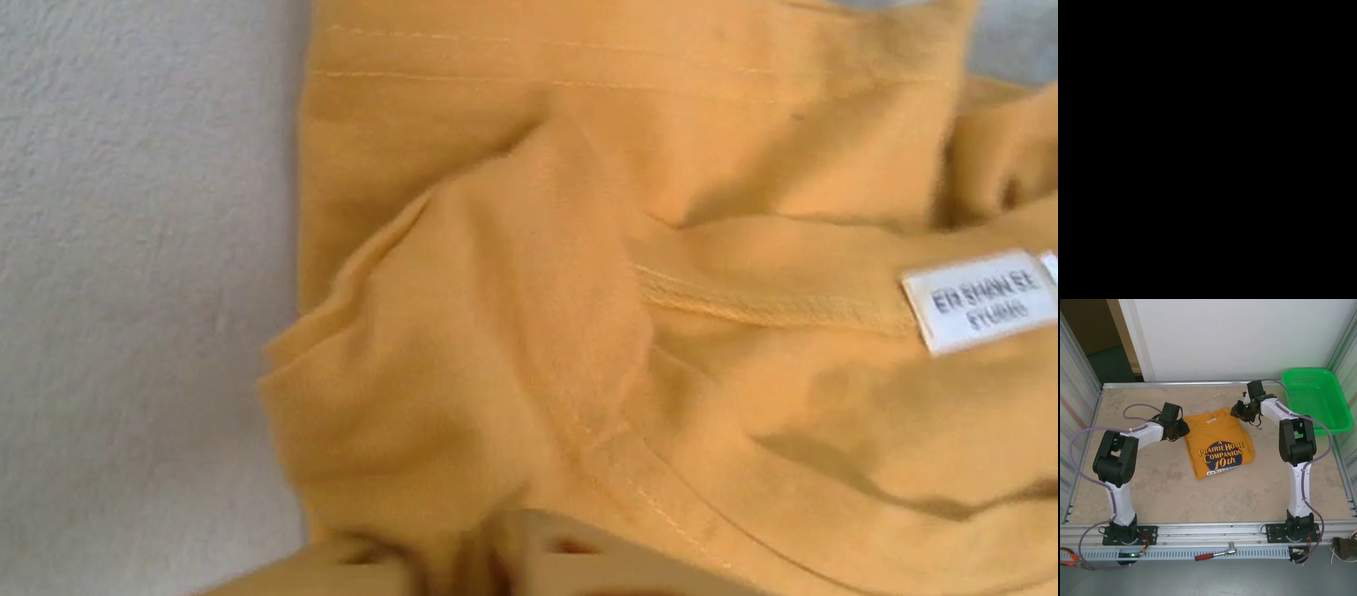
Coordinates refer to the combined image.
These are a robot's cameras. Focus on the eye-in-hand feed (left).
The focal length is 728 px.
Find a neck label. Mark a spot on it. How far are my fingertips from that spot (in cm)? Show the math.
Where the fingertips would meet: pixel (462, 544), depth: about 9.4 cm
Neck label: pixel (978, 298), depth: about 15.5 cm
Ahead = object depth - fingertip depth = 15.5 - 9.4 = 6.1 cm
Right of the fingertips: about 11.2 cm
Down from the fingertips: about -3.0 cm
Distance = sqrt(ahead^2 + right^2 + down^2) = sqrt(6.1^2 + 11.2^2 + (-3.0)^2) = 13.1 cm
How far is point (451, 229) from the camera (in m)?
0.106
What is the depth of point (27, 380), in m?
0.098
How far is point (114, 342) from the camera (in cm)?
10.2
